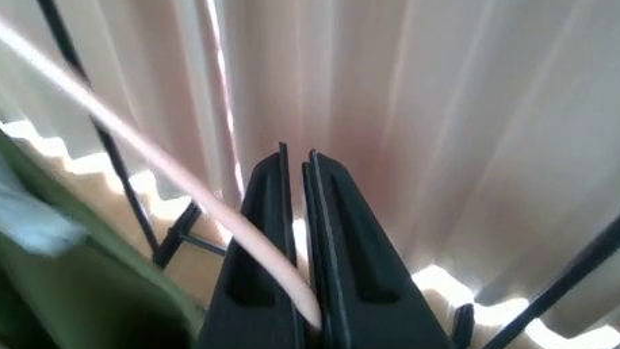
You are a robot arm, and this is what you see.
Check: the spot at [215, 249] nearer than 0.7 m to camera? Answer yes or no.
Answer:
No
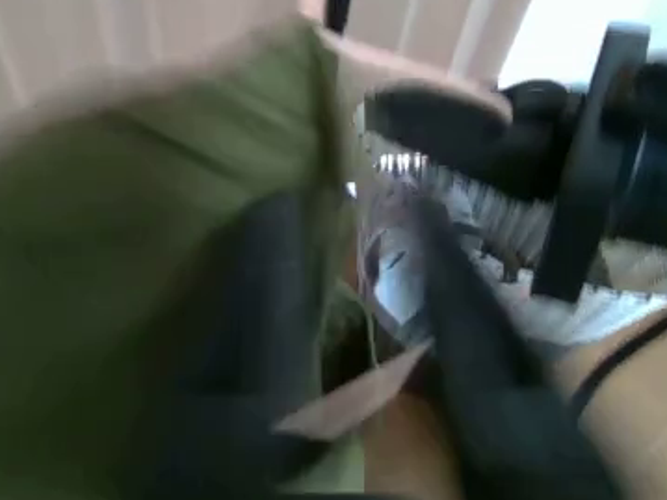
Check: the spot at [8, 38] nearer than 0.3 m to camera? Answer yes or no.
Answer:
No
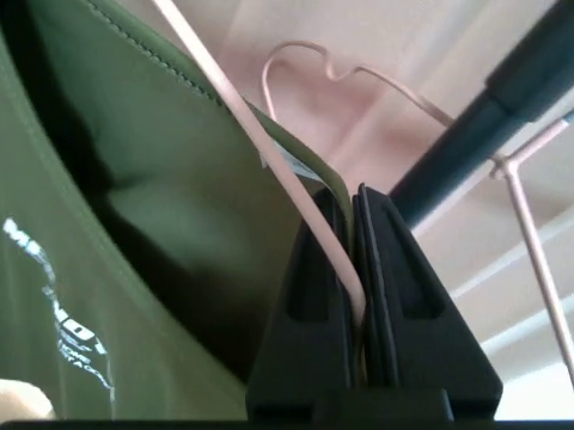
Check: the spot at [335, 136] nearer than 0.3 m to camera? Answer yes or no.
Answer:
No
